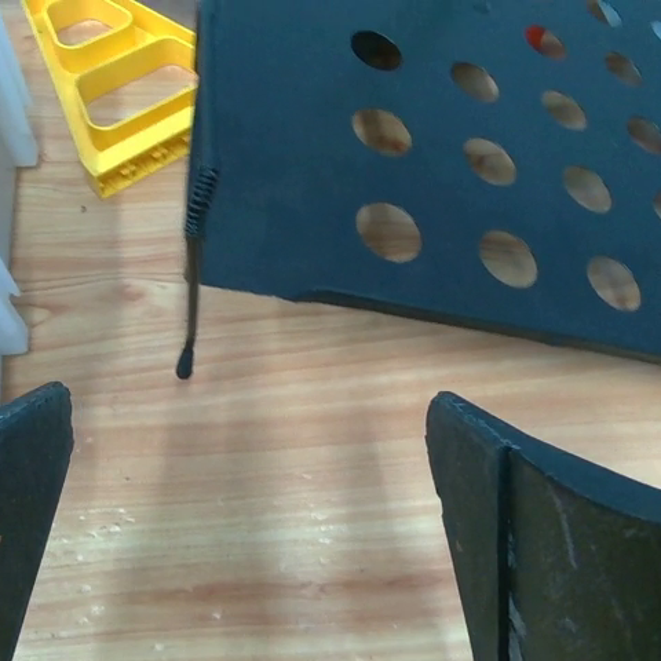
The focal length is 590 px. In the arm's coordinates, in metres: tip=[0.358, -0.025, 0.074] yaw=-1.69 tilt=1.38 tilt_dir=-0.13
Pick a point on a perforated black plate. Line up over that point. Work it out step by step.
Perforated black plate: pixel (462, 65)
Going straight down, the gripper lands at: (246, 467)
Error right in the picture ≈ 0.084 m
Error up in the picture ≈ 0.150 m
Picture right, in the arm's axes = (cos(yaw), sin(yaw)) = (cos(-1.69), sin(-1.69)) = (-0.119, -0.993)
Picture up, in the arm's axes = (-sin(yaw), cos(yaw)) = (0.993, -0.119)
Move = error right · picture right + error up · picture up = 0.084 · (-0.119, -0.993) + 0.150 · (0.993, -0.119) = (0.139, -0.101) m
Goal = tip + move = (0.358, -0.025) + (0.139, -0.101) = (0.497, -0.126) m
Length of the move = √(0.139² + (-0.101)²) = 0.172 m
Lined up before moving (within 0.02 m)? 0.172 ≥ 0.02, so no
